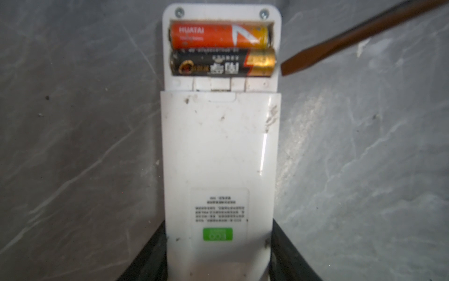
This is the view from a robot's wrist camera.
1. Where along the depth axis is the orange battery at pixel 189,35, counting from the camera (inches)?
approximately 2.7 inches
2. How long is the black battery at pixel 208,61 physically (inches)?
approximately 1.8 inches
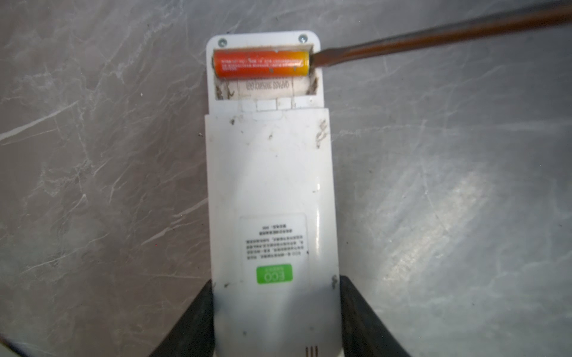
3. Where along the depth axis is the orange-red battery, counting from the camera (inches)?
approximately 3.5 inches
4. How long is the orange-red battery physically (inches)?
approximately 1.7 inches
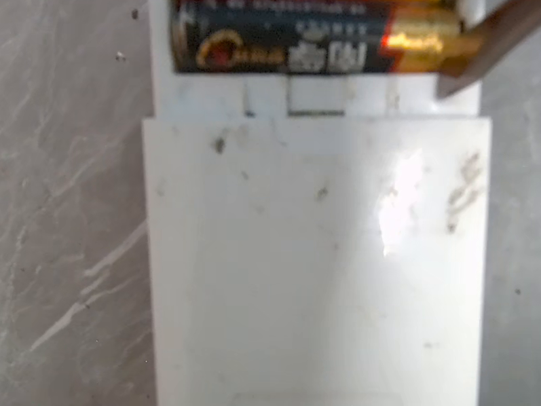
5. Where along the depth axis is the black battery, counting from the camera (inches)?
approximately 2.8 inches
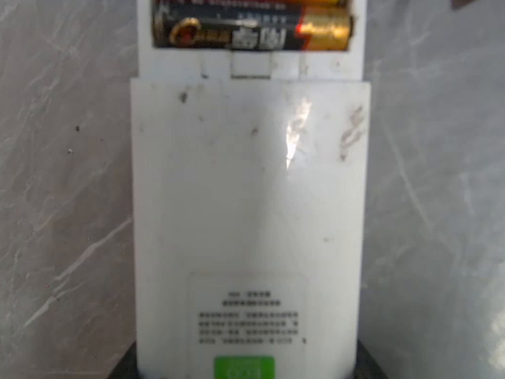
6. Where along the depth axis is the black battery, counting from the camera (inches)?
approximately 2.8 inches
